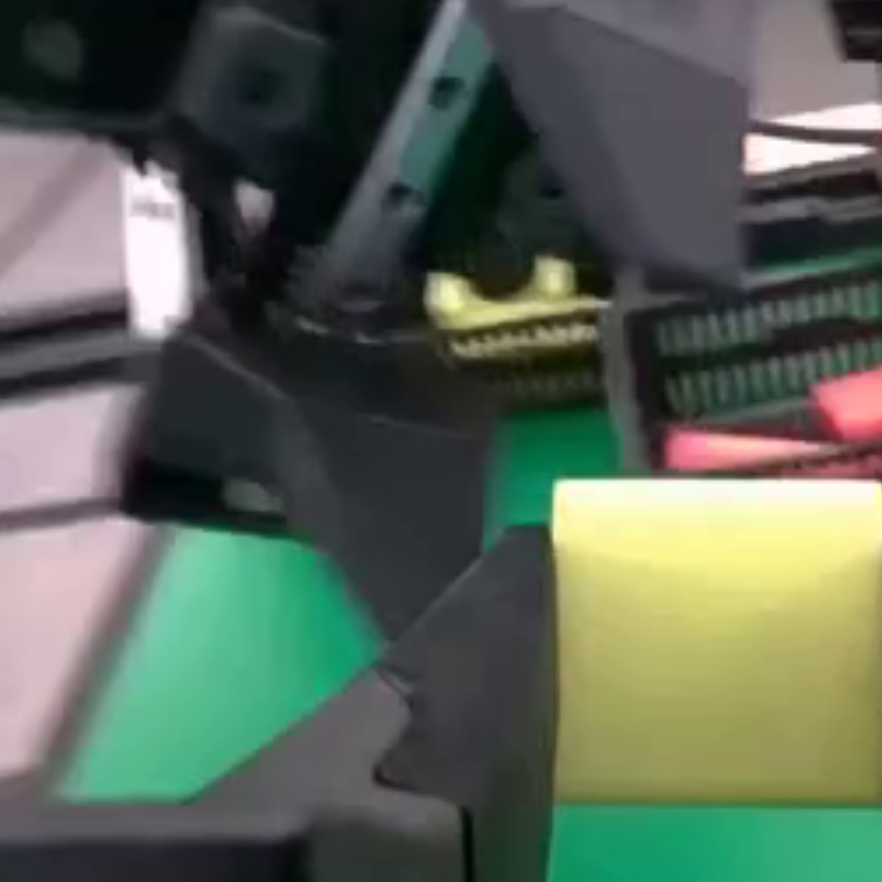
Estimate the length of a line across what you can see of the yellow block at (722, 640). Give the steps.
True size ≈ 2.6 cm
Edges: (722, 481), (722, 803)
Size in the image = 803 - 481 = 322 px
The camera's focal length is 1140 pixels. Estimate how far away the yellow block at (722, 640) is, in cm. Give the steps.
Depth = focal length · true size / size in the image = 1140 · 2.6 / 322 = 9.2 cm
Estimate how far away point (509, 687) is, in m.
0.073
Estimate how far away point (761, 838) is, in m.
0.285
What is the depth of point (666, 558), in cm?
9.3
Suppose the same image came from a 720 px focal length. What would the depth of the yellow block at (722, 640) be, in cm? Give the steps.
Depth = focal length · true size / size in the image = 720 · 2.6 / 322 = 5.8 cm
